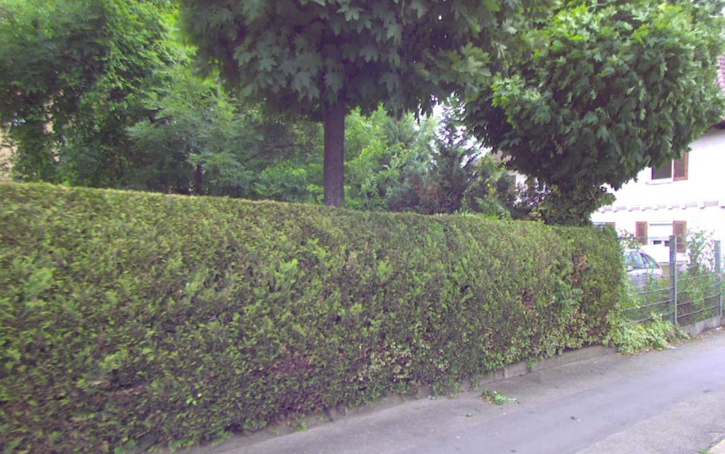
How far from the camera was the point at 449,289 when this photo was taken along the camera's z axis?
16.0 feet

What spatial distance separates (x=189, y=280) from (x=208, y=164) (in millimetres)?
5401

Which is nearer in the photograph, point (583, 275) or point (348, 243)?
point (348, 243)

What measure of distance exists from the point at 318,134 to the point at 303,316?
6.47 m

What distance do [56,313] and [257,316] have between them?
1184mm

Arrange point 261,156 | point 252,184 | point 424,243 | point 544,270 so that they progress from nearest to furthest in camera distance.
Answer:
point 424,243 → point 544,270 → point 252,184 → point 261,156

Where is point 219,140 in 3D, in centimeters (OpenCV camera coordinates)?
(-216, -125, 843)

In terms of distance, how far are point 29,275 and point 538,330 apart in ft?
16.3

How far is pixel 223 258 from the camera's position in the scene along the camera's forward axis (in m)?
3.45

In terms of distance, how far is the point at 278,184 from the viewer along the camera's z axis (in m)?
8.92

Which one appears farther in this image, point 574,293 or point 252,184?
point 252,184

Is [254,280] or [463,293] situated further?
[463,293]

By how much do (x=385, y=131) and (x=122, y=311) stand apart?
773 centimetres

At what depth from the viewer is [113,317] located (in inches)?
118

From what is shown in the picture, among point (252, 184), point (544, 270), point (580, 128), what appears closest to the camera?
point (544, 270)

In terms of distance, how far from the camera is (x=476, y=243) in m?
5.21

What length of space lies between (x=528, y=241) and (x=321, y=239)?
9.05 feet

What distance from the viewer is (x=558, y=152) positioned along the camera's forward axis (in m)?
6.99

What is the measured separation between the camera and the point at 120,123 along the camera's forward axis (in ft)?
32.8

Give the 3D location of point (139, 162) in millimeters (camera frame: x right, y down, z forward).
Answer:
(-4335, -1205, 10801)

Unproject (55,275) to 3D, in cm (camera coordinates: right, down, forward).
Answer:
(-158, 24, 282)

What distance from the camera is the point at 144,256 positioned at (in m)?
3.10

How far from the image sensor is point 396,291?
4448 mm
